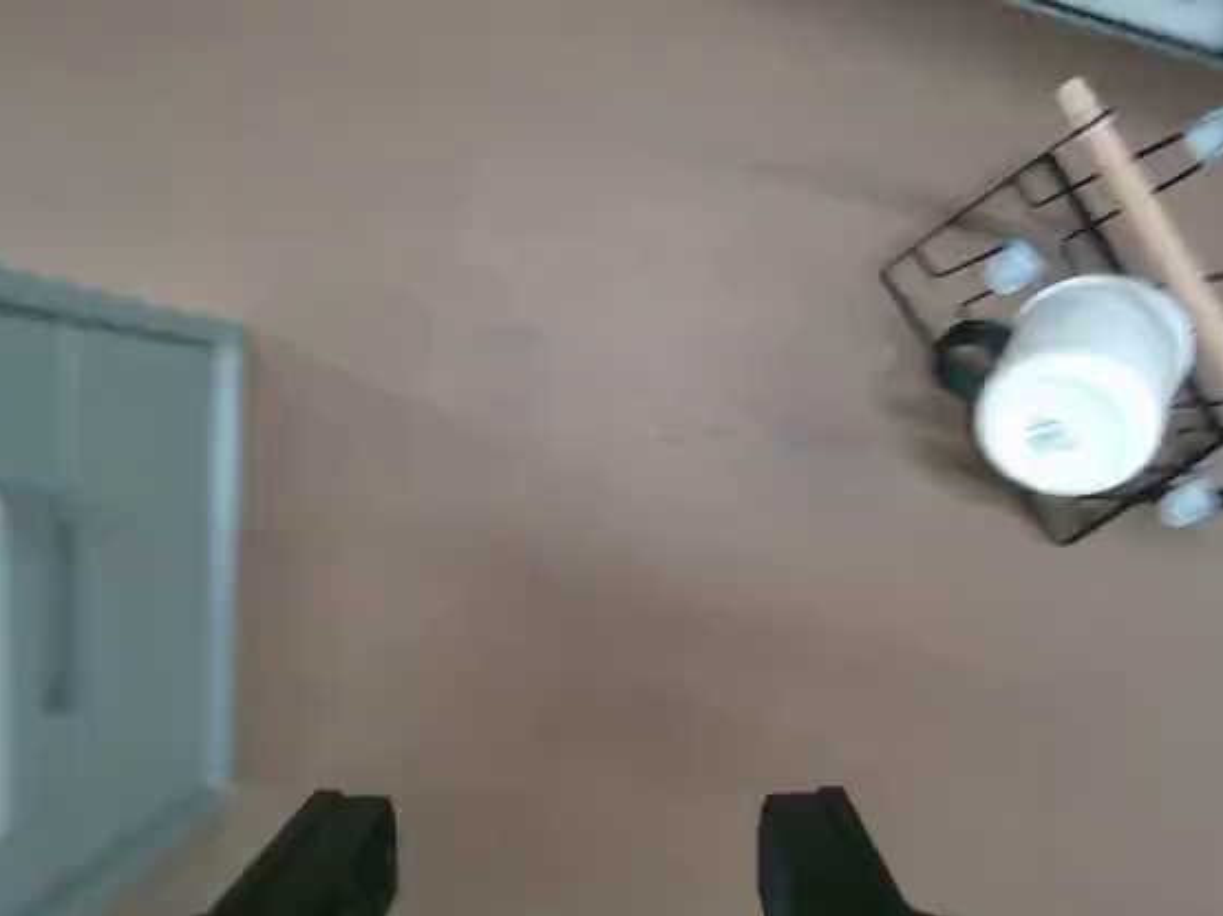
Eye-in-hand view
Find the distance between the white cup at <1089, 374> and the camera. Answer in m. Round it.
Roughly 0.41 metres.
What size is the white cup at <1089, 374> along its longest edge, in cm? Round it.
Roughly 12 centimetres.
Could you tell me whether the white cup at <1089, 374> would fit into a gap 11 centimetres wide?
Yes.
